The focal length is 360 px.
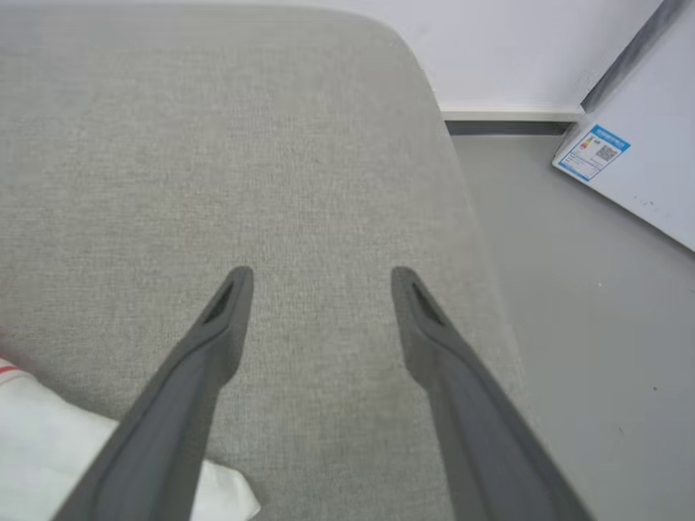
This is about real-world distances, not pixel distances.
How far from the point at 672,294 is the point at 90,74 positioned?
0.929 m

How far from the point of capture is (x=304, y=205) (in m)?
0.231

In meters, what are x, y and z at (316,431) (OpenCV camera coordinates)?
(-0.016, 0.087, 0.179)

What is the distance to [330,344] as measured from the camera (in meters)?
0.197

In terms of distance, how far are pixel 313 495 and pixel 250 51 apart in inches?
12.76

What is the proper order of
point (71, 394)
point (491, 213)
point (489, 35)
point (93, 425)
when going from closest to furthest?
1. point (93, 425)
2. point (71, 394)
3. point (489, 35)
4. point (491, 213)

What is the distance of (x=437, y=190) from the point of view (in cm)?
26.6

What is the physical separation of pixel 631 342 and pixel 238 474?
709mm

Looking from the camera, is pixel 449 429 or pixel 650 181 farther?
pixel 650 181

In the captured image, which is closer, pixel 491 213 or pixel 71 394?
pixel 71 394

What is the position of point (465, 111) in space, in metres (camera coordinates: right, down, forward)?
(0.239, -0.304, 0.733)

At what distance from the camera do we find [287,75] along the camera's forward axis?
0.285 meters

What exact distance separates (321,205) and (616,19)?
0.719m

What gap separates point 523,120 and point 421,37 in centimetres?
33.3

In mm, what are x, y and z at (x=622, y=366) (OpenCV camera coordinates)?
(454, 175, 606)

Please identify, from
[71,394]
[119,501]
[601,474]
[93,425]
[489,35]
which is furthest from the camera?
[489,35]

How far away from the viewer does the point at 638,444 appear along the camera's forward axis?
1.816 feet

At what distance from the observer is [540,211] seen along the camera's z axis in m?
0.728

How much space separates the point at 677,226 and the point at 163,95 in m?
0.893

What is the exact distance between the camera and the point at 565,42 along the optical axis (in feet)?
2.089

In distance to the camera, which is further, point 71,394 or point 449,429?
point 71,394

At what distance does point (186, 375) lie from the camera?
0.071 metres

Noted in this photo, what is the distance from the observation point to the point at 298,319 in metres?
0.199
